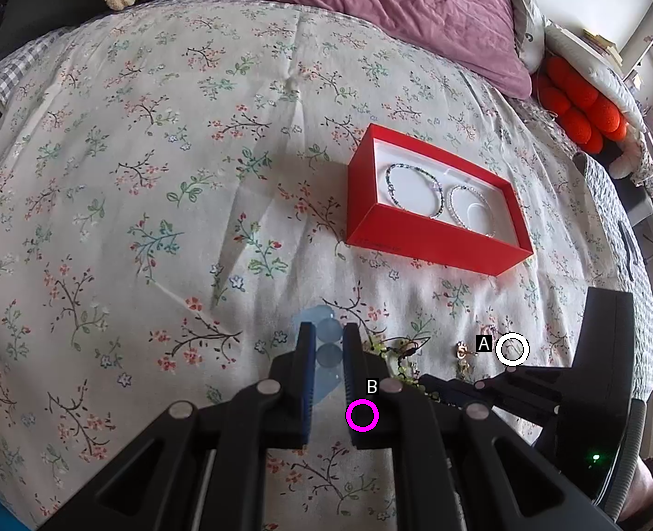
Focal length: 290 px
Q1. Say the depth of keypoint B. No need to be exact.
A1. 71 mm

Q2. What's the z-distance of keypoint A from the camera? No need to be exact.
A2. 230 mm

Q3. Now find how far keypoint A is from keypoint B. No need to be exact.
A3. 240 mm

